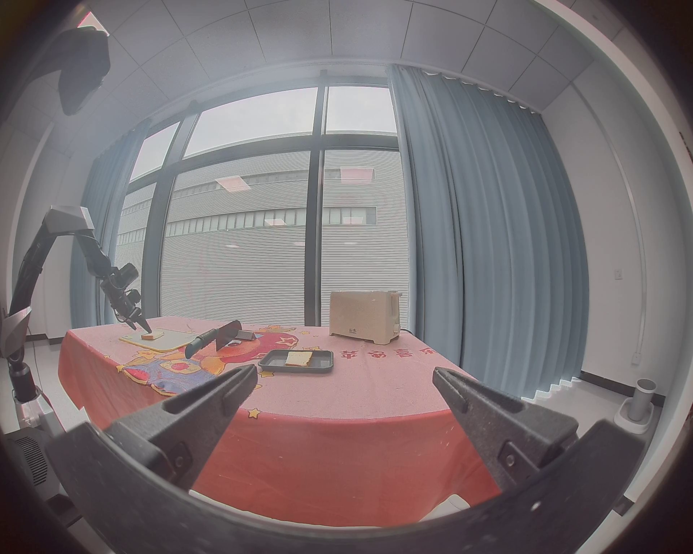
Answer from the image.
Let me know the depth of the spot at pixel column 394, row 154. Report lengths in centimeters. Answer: Its depth is about 116.7 cm.
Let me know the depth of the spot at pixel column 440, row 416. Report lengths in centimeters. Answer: Its depth is about 20.9 cm.
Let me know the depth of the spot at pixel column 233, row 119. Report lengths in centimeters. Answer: Its depth is about 120.6 cm.
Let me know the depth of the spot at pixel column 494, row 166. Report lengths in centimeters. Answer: Its depth is about 98.1 cm.
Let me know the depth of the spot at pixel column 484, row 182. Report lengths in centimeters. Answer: Its depth is about 98.2 cm.
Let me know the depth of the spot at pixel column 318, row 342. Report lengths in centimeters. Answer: Its depth is about 56.6 cm.
